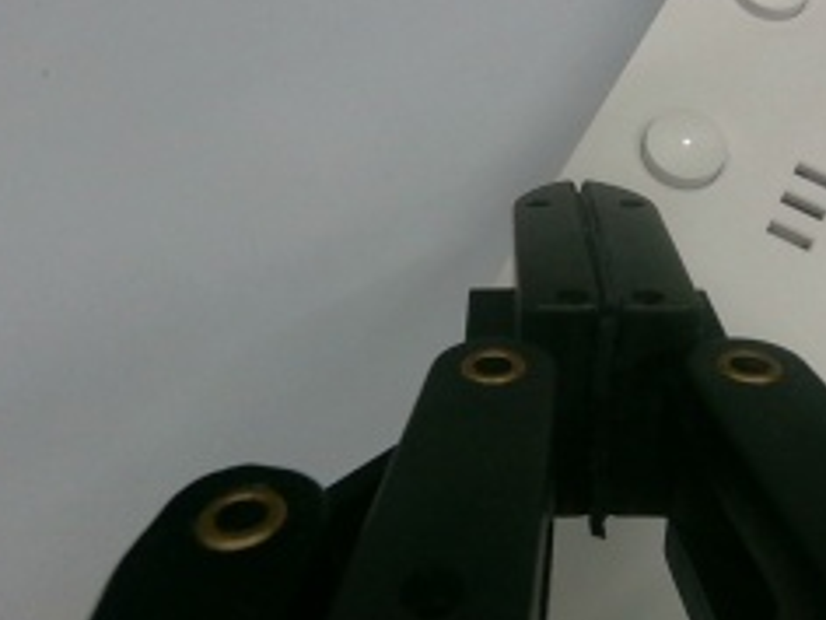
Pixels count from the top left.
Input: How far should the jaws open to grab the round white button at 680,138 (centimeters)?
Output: 1.4 centimeters
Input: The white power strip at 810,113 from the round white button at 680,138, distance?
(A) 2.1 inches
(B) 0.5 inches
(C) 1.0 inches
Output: C
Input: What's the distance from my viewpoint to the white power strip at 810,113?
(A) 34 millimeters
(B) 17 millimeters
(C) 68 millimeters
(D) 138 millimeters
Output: D
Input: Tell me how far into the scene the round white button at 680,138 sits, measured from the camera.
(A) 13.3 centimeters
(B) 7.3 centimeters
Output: A
